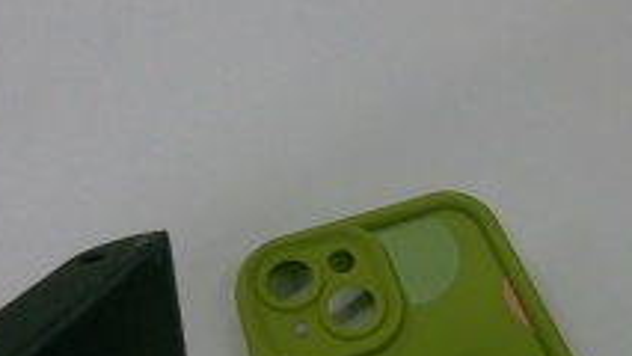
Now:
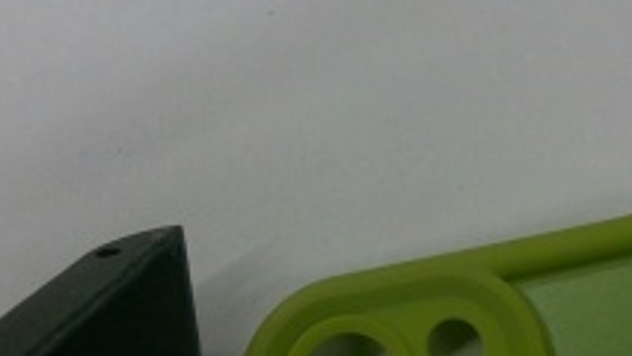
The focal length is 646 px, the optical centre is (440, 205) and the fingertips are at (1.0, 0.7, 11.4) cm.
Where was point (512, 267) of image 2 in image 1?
[369, 223]
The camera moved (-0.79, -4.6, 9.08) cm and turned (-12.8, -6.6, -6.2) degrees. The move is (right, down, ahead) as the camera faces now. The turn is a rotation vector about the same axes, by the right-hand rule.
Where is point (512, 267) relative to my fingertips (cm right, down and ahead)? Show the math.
In image 1: (369, 223)
Lens distortion: small
Corrected for the turn = (369, 223) rotated by (12.8, 6.6, 6.2) degrees = (450, 74)
Shift in y = 74 - 267 = -193 px
Pixels from centre = 74 - 205 = -131 px
Depth = (focal length * move down - pixels from centre * move ahead) / shift = (646 * (-4.6) - (-131) * 9.08) / (-193) = (-2971.6 - (-1189.48)) / (-193) = -1782.12 / (-193) = 9.2 cm
Right of the camera = (x - centre x) * depth / focal length = (512 - 440) * 9.2 / 646 = 1.0 cm
Down from the camera = (y - centre y) * depth / focal length = (267 - 205) * 9.2 / 646 = 0.9 cm
Offset = (right, down, depth) - fingertips = (1.0, 0.9, 9.2) - (1.0, 0.7, 11.4) = (0.0, 0.2, -2.2) cm
Is that point where the fingertips would close? yes
